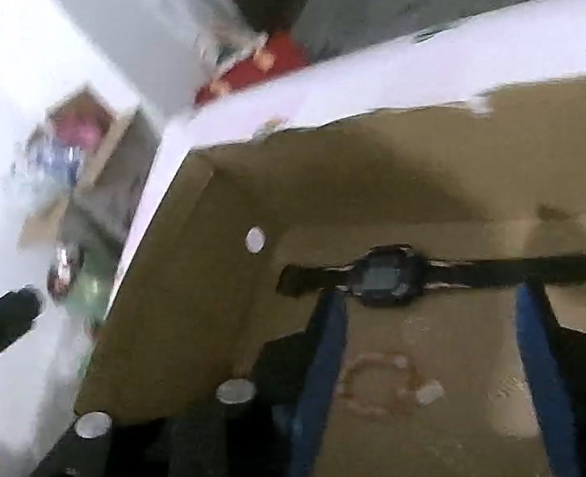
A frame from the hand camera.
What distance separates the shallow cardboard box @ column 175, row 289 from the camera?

0.368 meters

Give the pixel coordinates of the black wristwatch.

column 389, row 276

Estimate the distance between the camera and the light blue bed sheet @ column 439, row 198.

I don't see any light blue bed sheet in this image.

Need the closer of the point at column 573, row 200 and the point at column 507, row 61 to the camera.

The point at column 573, row 200

